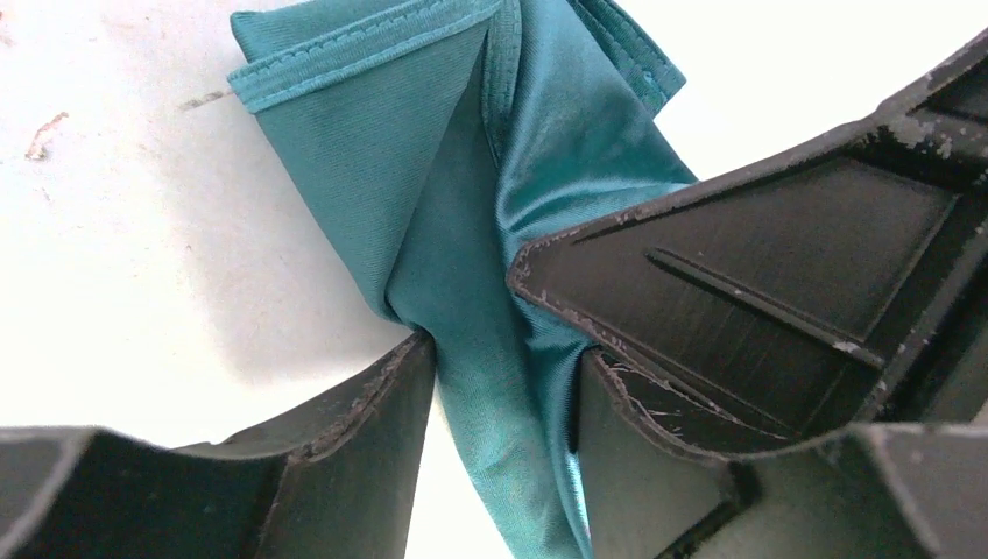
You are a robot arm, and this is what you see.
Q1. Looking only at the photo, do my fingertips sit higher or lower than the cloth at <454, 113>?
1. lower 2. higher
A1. 1.

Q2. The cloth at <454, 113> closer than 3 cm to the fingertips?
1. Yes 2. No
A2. 2.

